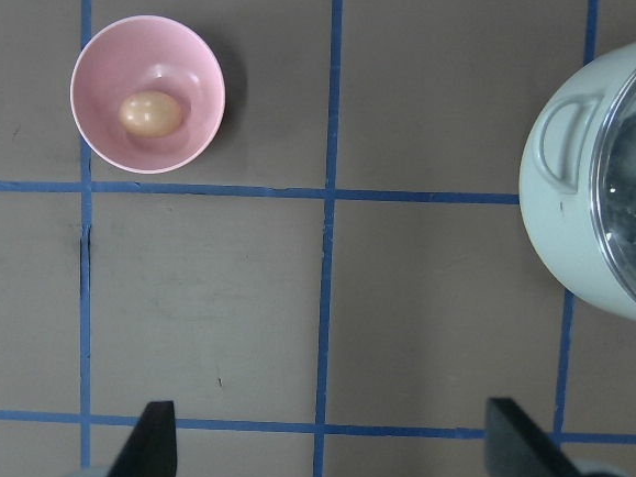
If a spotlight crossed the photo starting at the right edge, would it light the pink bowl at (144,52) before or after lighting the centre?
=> after
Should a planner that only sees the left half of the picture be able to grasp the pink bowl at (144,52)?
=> yes
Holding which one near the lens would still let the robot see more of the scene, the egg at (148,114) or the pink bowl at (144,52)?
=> the egg
